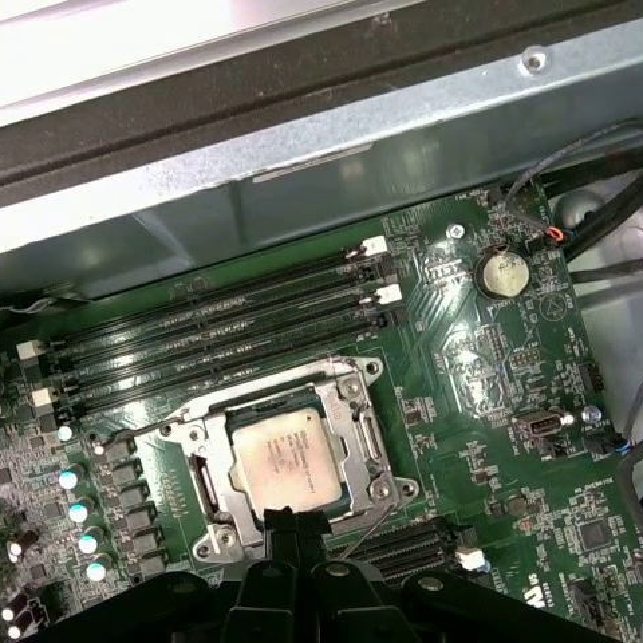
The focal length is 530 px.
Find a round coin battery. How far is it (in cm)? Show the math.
Location: (500, 273)
Opposite edges: (475, 263), (527, 284)
Size in the image = sqrt((527 - 475)^2 + (284 - 263)^2) = 56 px
Actual size: about 2.4 cm
Distance from the camera = focal length * actual size / size in the image = 530 * 2.4 / 56 = 22.7 cm
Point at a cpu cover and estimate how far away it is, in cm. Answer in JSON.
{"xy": [359, 391], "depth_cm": 22.6}
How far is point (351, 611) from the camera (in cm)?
9.4
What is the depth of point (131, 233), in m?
0.150
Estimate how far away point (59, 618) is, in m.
0.230
